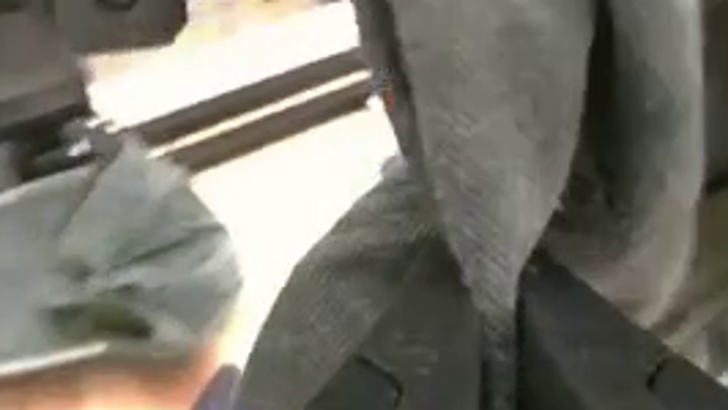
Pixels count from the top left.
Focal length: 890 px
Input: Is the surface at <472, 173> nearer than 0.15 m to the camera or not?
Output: Yep
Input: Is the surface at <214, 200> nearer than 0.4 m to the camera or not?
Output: Nope
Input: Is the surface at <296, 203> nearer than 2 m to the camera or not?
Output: Yep
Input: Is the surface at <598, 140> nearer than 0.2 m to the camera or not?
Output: Yep
